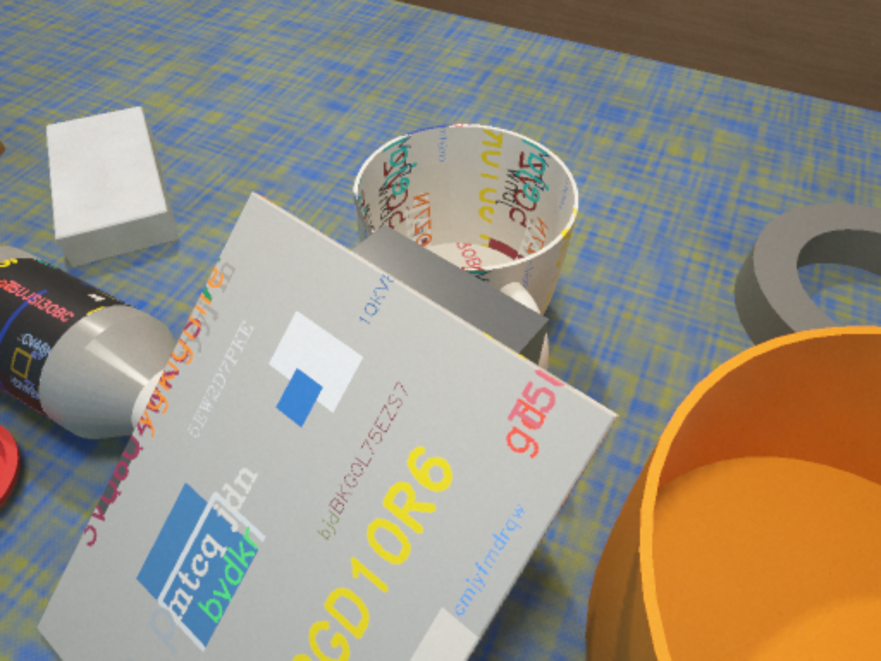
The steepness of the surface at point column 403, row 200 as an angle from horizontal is 86°.
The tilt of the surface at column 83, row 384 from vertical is 42°.
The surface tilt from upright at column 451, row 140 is 0°.
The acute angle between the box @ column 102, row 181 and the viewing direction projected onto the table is 24°.
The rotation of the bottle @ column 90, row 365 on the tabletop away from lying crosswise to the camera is 29°.
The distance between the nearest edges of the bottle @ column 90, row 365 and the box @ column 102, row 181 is 1.0 inches.
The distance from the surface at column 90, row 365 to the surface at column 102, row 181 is 5.9 inches.
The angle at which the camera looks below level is 52°.
